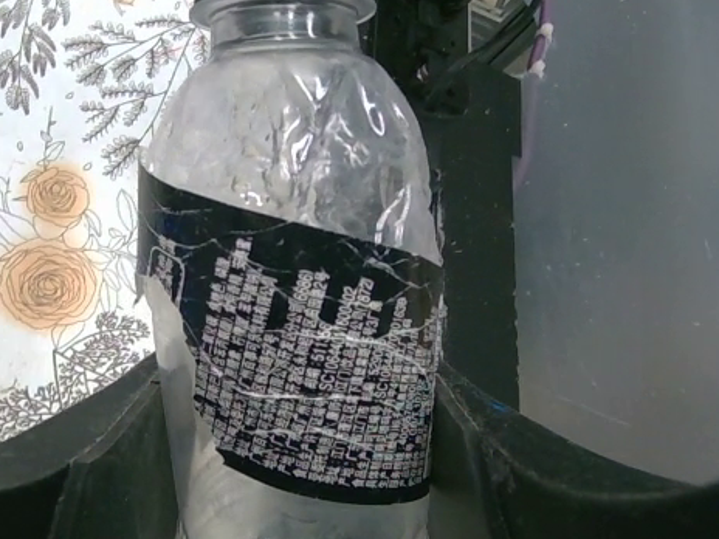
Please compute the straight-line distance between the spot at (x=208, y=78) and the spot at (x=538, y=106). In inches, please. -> 14.9
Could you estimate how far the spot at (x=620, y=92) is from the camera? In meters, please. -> 0.487
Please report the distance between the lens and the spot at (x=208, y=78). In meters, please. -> 0.096
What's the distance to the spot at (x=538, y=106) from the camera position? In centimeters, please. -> 43.5
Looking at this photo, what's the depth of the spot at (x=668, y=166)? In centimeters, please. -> 48.4
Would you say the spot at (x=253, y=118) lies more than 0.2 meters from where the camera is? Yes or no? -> No
